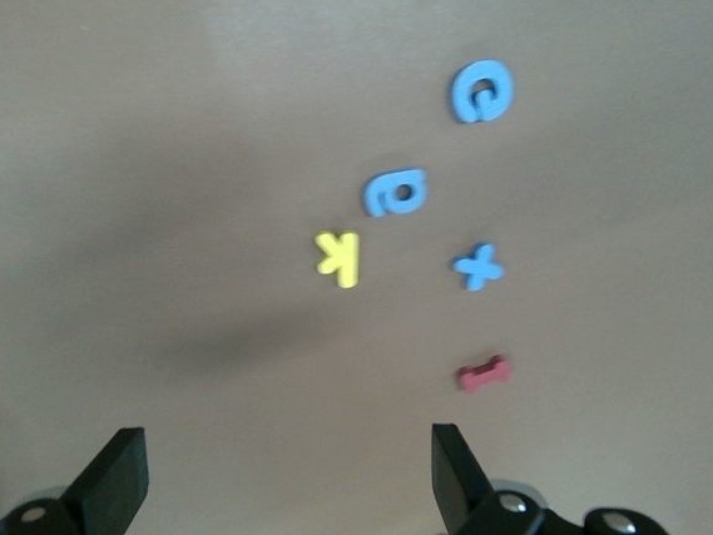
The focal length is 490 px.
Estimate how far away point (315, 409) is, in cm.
32.0
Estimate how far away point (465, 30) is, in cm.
25.1
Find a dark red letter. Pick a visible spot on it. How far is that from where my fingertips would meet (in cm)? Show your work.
Where the fingertips would meet: at (288, 434), depth ≈ 16.4 cm
Dark red letter: at (481, 373), depth ≈ 32.0 cm
Forward = object depth - fingertip depth = 32.0 - 16.4 = 15.6 cm
Right of the fingertips ≈ 11.7 cm
Down from the fingertips ≈ 1.7 cm
Total distance = sqrt(forward^2 + right^2 + down^2) = sqrt(15.6^2 + 11.7^2 + 1.7^2) = 19.6 cm
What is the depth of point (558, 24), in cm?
25.5
